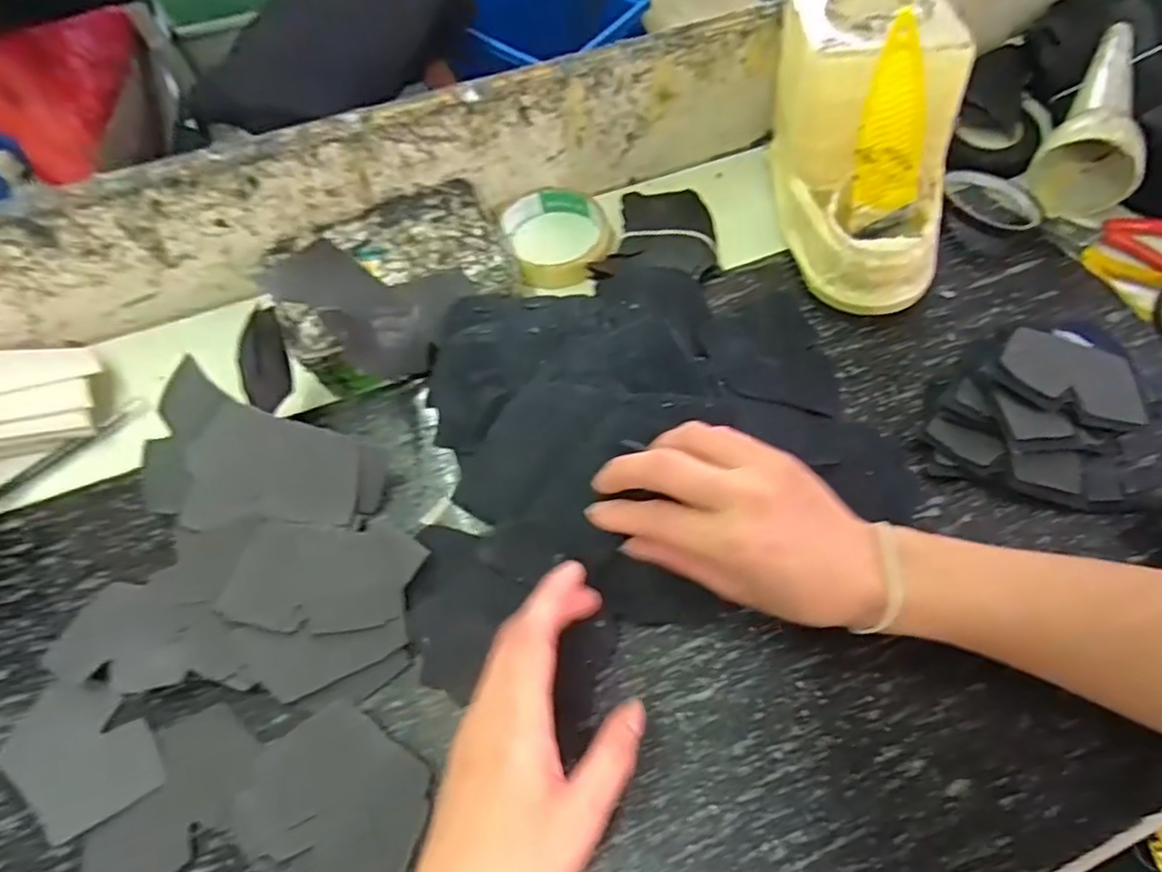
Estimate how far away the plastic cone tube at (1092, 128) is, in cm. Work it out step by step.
Edges: (1132, 29), (1036, 200)
Actual size ≈ 15.2 cm
Size in the image = √((1132 − 1036)² + (200 − 29)²) = 196 px
Focal length ≈ 640 px
Depth = focal length × actual size / size in the image = 640 × 15.2 / 196 = 49.6 cm
